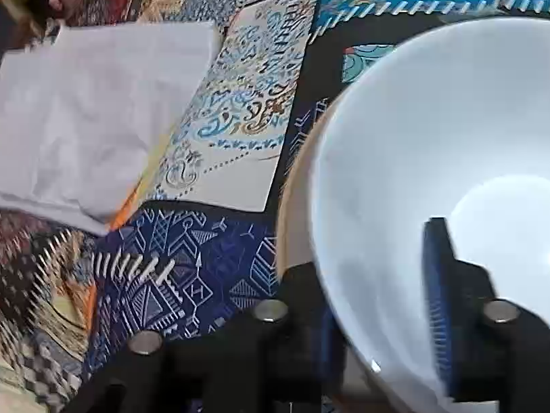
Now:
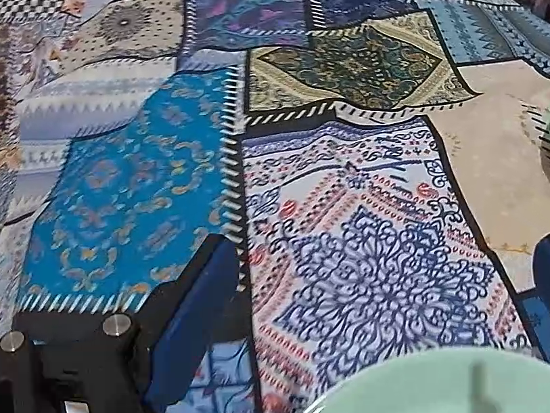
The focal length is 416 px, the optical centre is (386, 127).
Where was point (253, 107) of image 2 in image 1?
out of view
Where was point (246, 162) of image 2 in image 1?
out of view
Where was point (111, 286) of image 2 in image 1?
out of view
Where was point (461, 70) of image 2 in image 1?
out of view
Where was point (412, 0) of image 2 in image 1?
out of view
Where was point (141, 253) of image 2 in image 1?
out of view
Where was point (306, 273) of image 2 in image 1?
out of view
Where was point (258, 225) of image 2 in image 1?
out of view
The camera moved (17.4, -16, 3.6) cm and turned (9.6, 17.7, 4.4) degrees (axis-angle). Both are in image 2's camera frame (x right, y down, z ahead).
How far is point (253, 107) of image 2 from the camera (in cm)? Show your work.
Match in image 1: out of view, so can't triangulate
Estimated depth ≈ 37.7 cm
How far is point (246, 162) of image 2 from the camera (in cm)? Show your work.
Match in image 1: out of view, so can't triangulate
Estimated depth ≈ 33.0 cm
